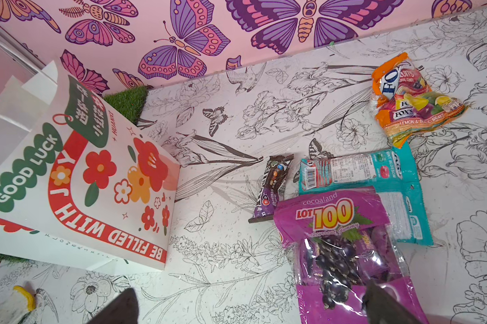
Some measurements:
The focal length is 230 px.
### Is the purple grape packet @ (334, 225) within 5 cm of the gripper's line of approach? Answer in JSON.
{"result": false}

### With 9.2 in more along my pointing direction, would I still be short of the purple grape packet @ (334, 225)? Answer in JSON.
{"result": false}

